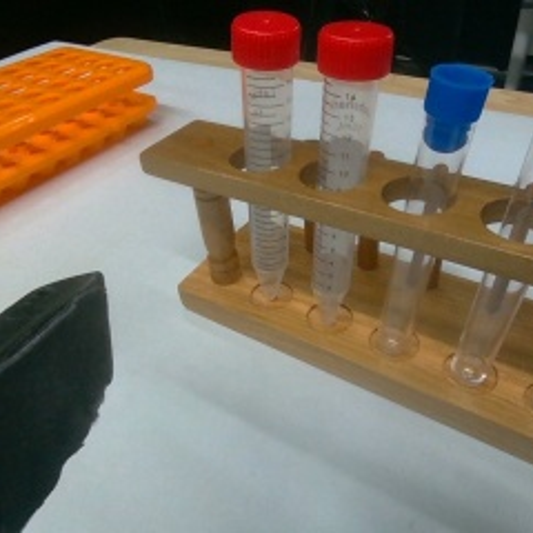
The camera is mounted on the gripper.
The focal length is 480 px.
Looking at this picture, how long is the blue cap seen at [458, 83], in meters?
0.023 meters.
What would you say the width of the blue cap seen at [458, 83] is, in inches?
roughly 0.6 inches
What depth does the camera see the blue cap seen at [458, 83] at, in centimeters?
It's 12.2 centimeters away.
